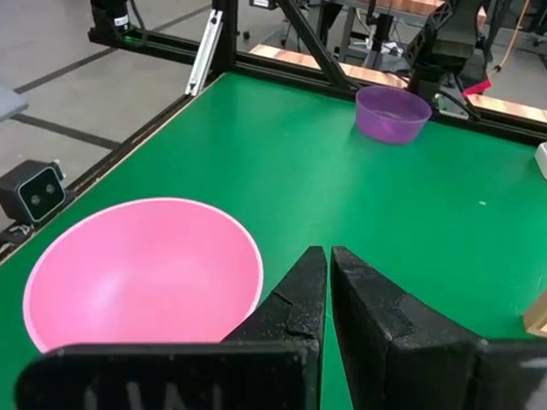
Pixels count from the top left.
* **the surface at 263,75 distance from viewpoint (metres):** 0.707
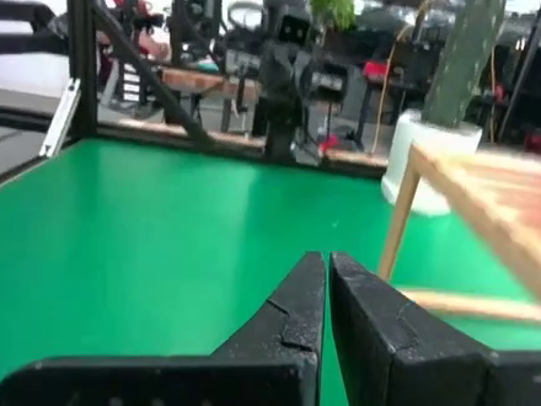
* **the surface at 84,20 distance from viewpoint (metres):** 0.697
